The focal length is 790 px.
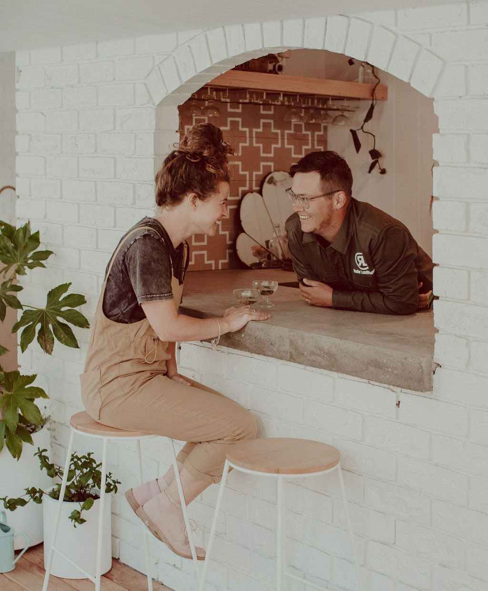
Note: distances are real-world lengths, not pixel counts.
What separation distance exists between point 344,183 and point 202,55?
0.78 metres

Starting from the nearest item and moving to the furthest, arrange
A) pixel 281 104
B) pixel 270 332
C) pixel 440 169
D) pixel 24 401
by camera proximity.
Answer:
1. pixel 440 169
2. pixel 270 332
3. pixel 24 401
4. pixel 281 104

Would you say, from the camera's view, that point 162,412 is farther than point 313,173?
No

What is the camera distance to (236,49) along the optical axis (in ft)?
9.30

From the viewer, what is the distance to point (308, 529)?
283 centimetres

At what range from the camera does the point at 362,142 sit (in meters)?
5.11

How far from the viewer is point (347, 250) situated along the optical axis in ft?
10.4

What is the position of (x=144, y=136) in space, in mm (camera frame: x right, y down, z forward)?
(-400, -642, 3191)

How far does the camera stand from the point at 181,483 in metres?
2.79

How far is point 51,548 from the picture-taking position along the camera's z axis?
9.84 feet

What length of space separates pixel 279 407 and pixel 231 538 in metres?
0.61

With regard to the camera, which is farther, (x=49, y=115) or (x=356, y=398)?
(x=49, y=115)

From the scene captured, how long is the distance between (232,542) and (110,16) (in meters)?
2.02

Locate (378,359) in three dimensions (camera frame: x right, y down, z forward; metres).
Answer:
(0.41, 0.20, 2.44)

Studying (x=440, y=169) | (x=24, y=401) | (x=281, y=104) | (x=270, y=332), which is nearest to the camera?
(x=440, y=169)

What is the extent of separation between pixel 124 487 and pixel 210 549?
117 cm

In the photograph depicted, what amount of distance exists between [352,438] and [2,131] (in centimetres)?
280

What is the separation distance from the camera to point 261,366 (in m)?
2.93

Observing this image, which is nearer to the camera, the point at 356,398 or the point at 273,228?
the point at 356,398

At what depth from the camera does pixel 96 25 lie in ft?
9.89

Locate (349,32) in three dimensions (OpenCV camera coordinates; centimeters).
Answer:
(33, -83, 250)

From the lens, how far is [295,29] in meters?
2.66

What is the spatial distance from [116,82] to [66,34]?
28 centimetres
